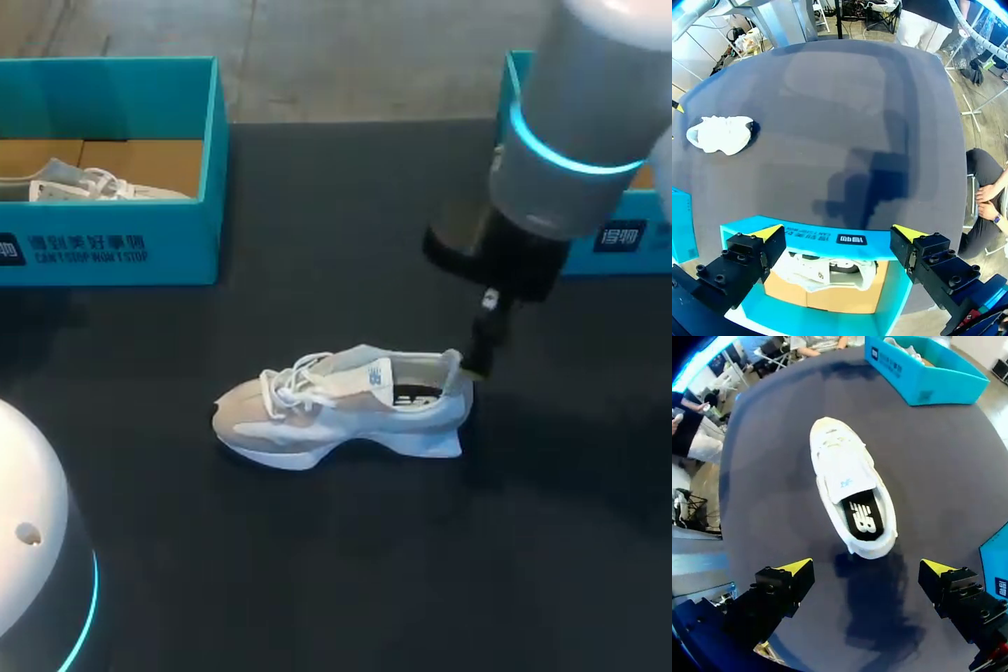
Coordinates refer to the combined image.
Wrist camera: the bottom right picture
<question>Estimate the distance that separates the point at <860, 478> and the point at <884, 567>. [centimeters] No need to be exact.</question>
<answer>18cm</answer>
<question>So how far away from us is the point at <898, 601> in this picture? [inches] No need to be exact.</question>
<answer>9in</answer>
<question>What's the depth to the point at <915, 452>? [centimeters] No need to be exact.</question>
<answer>28cm</answer>
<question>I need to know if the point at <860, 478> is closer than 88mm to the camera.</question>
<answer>no</answer>
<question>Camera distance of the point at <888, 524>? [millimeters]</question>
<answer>179mm</answer>
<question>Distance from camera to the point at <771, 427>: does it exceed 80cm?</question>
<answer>no</answer>
